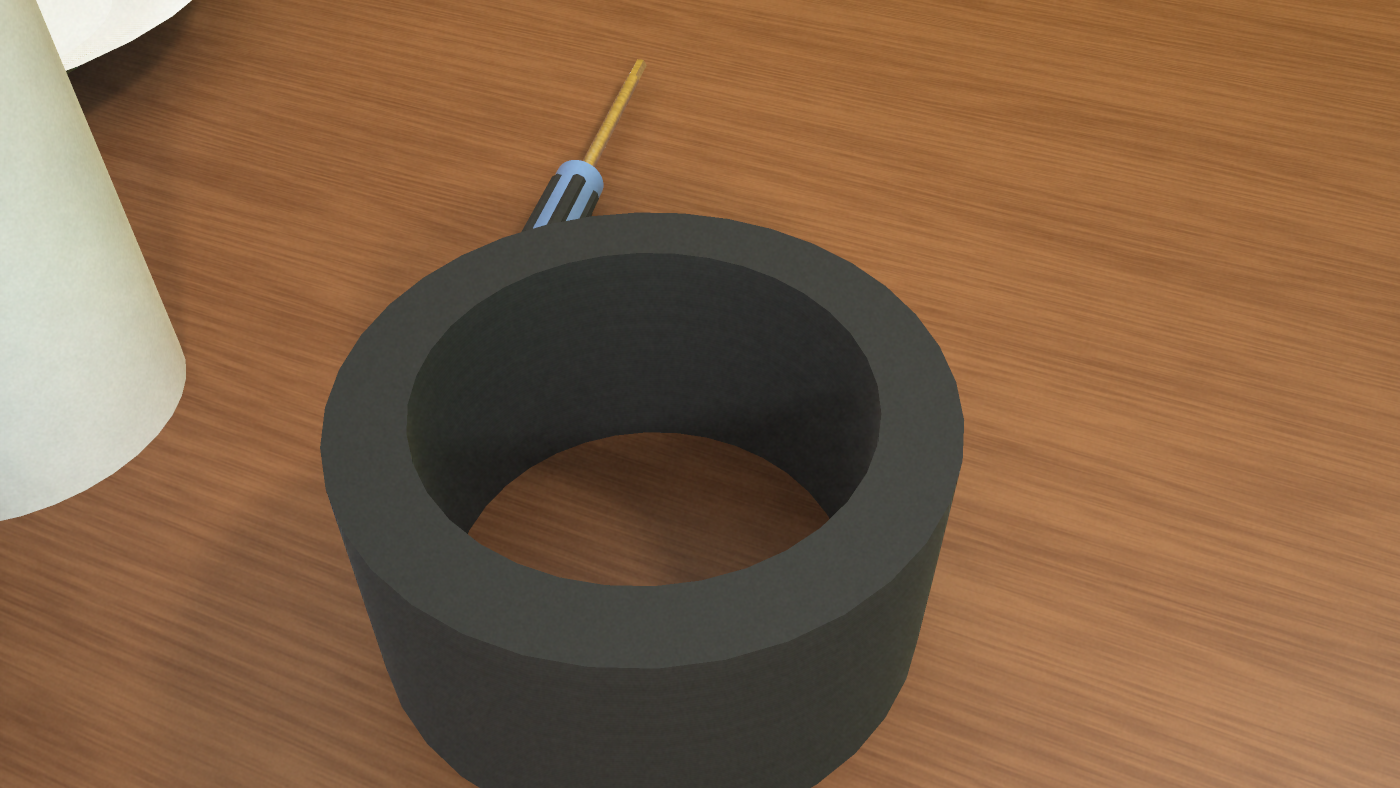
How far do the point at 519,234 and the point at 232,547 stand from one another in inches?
3.27

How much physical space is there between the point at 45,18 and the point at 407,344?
0.273 m

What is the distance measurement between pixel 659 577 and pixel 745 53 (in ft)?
0.695

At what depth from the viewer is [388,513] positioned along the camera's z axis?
16.3cm

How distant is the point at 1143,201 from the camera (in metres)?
0.307

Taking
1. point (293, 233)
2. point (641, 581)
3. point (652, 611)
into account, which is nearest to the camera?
point (652, 611)

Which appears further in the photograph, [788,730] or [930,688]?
[930,688]

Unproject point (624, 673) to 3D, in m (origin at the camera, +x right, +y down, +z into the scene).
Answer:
(-0.010, 0.036, 0.146)

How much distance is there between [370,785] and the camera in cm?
18.4

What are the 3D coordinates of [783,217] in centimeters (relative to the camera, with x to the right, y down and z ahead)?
(2.2, -4.7, 30.0)

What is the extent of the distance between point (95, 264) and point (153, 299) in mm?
25

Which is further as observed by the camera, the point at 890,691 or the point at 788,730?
the point at 890,691

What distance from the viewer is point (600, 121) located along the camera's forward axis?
33.5 cm

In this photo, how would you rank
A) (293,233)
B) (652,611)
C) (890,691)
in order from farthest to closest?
(293,233) → (890,691) → (652,611)

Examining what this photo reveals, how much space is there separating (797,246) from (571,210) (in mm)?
88

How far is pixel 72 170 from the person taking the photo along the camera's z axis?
0.673ft

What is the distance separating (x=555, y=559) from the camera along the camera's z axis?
0.218 meters

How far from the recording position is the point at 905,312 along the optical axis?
0.197 metres

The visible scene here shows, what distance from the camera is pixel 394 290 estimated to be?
277 mm

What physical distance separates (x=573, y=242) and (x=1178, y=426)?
13.7 centimetres

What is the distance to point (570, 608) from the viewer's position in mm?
152

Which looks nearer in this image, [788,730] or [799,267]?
[788,730]

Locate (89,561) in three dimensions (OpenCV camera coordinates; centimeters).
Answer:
(-11.8, 3.2, 21.6)
